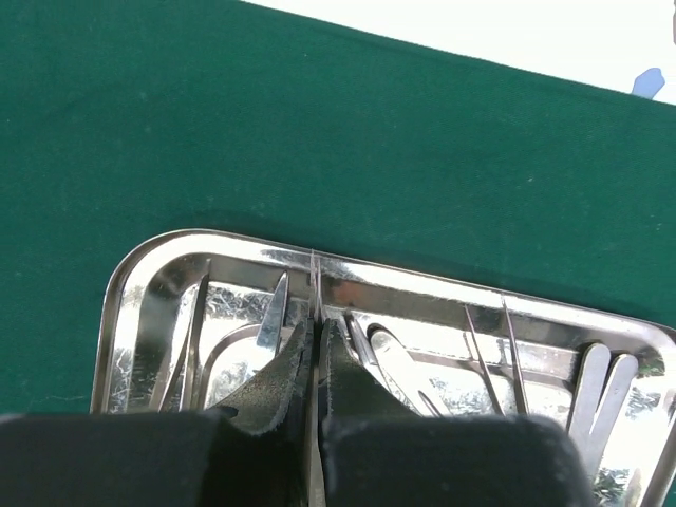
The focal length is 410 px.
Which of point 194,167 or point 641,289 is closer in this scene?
point 194,167

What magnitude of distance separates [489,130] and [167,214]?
0.410ft

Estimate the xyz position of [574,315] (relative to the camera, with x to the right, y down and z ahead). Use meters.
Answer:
(0.095, 0.024, 0.169)

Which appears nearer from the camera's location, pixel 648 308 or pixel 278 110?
pixel 278 110

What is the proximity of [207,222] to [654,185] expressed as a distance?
178 mm

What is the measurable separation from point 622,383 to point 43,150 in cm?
24.9

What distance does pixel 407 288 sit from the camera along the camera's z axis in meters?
0.162

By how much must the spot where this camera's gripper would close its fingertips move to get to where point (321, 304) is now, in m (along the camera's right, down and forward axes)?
(-0.001, -0.006, 0.009)

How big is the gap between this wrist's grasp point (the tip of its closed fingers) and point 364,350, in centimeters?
2.5

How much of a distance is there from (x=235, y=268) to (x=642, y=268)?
0.552 ft

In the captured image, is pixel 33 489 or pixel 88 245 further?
pixel 88 245

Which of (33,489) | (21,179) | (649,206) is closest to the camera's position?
(33,489)

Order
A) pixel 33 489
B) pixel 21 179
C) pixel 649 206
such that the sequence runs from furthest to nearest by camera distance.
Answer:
pixel 649 206 > pixel 21 179 > pixel 33 489

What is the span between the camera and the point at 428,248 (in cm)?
16.2

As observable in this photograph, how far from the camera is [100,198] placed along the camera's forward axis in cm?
14.9

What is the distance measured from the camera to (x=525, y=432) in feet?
0.107

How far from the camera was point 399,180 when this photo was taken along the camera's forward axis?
15.6cm

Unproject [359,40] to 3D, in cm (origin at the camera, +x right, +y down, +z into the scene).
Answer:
(0.5, -7.7, 14.6)

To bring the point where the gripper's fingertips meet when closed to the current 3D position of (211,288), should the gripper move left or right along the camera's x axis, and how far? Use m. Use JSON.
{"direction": "left", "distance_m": 0.042}

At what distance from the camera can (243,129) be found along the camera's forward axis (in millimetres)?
148

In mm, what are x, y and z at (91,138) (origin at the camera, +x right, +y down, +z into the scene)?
(-90, -42, 145)

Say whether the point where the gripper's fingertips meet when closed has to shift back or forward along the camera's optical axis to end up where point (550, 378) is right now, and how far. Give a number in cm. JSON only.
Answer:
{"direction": "forward", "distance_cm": 2.8}

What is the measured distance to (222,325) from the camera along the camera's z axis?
0.160 m

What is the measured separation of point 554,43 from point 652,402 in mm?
159

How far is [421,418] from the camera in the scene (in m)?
0.034

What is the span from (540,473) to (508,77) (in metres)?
0.155

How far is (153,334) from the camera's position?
157 mm
